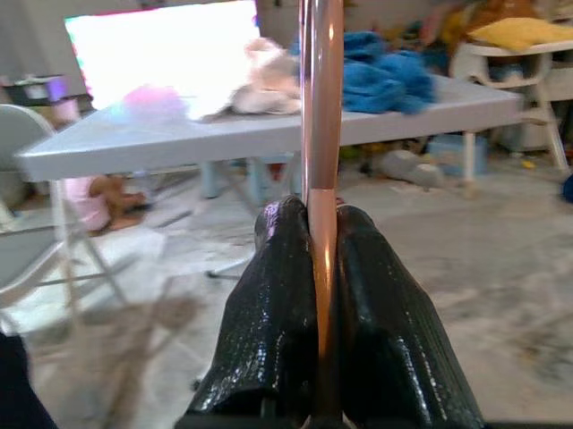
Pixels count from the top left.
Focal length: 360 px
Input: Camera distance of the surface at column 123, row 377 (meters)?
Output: about 1.055 meters
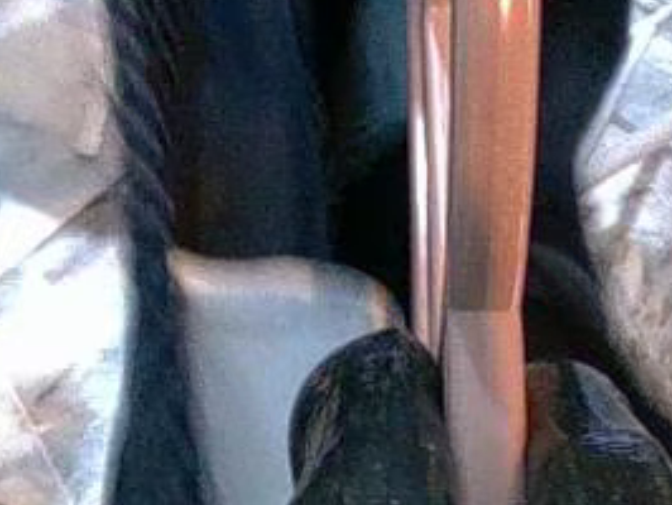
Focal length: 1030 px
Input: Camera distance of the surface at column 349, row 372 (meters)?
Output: about 0.084 meters
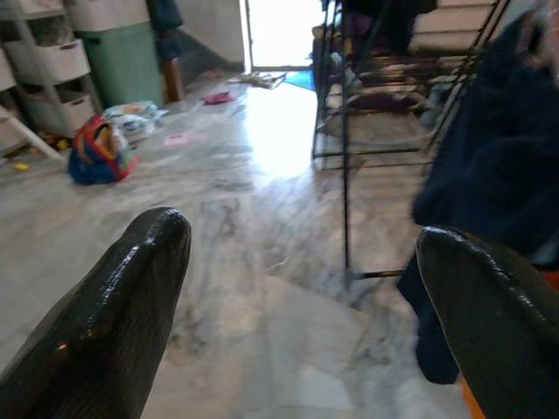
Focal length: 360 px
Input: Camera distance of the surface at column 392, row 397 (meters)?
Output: about 0.813 meters
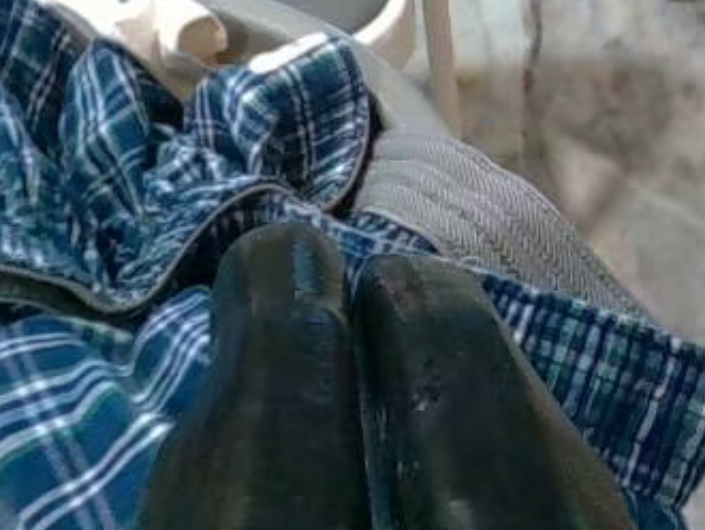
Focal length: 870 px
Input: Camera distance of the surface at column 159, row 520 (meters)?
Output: about 0.061 meters
